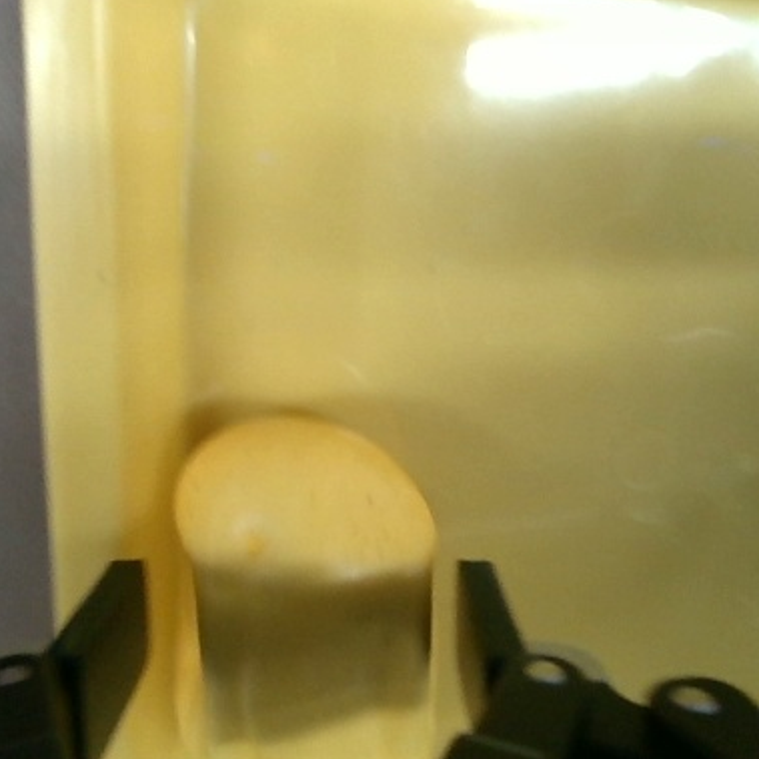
Sideways adjustment for the yellow tray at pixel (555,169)?
A: 5.6 centimetres to the left
B: 5.6 centimetres to the right
Answer:
B: 5.6 centimetres to the right
vertical gripper-frame offset to the yellow tray?
A: 9.9 centimetres down
B: 9.9 centimetres up
Answer:
B: 9.9 centimetres up
how far ahead of the gripper tips is the yellow tray along its axis
[cm]
Answer:
1.8 centimetres
